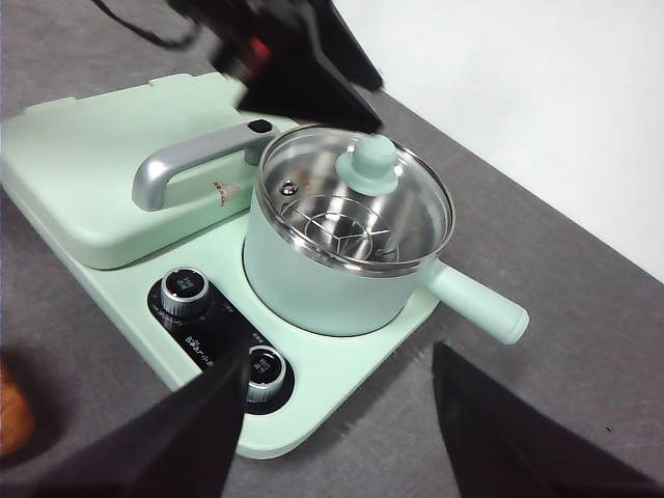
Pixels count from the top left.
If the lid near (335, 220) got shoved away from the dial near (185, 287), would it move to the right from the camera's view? yes
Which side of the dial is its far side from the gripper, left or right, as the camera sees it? left
